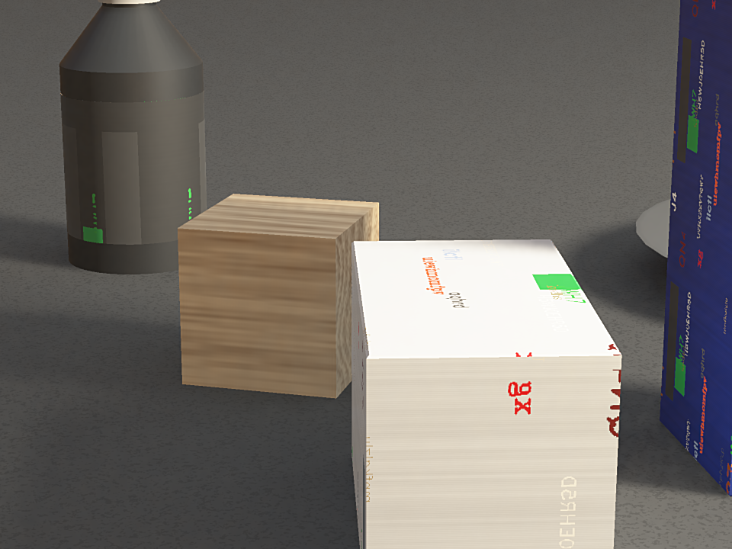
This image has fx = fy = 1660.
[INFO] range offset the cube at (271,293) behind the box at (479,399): 19.0 centimetres
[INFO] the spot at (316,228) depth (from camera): 63.1 centimetres
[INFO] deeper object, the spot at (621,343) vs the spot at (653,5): the spot at (653,5)
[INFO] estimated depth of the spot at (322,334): 62.7 centimetres
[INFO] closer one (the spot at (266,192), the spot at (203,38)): the spot at (266,192)
